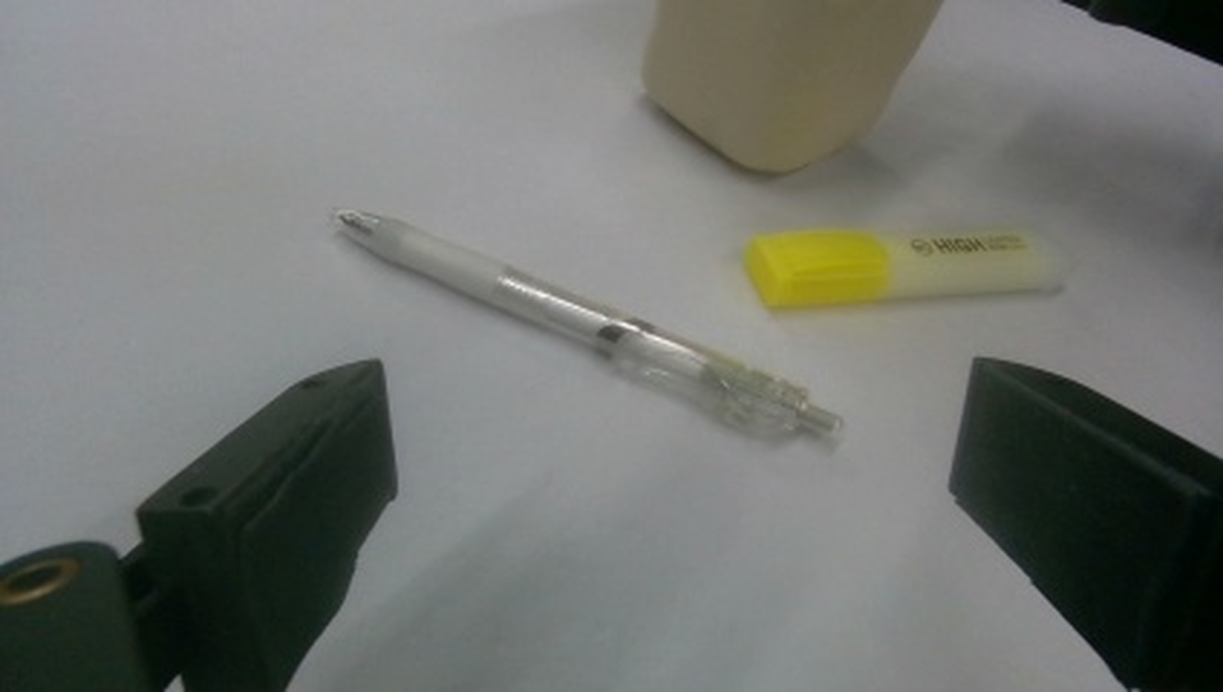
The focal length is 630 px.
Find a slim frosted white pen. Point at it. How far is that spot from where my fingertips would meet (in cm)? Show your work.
Where the fingertips would meet: pixel (668, 382), depth ≈ 11.2 cm
Slim frosted white pen: pixel (754, 399), depth ≈ 15.8 cm
Ahead = object depth − fingertip depth = 15.8 − 11.2 = 4.6 cm
Right of the fingertips ≈ 2.6 cm
Down from the fingertips ≈ 0.7 cm
Straight-line distance = √(ahead² + right² + down²) = √(4.6² + 2.6² + 0.7²) = 5.3 cm
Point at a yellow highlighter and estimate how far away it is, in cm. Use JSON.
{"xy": [820, 266], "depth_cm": 18.6}
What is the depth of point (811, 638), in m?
0.13
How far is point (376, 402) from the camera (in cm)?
8.5
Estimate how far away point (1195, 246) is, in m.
0.26
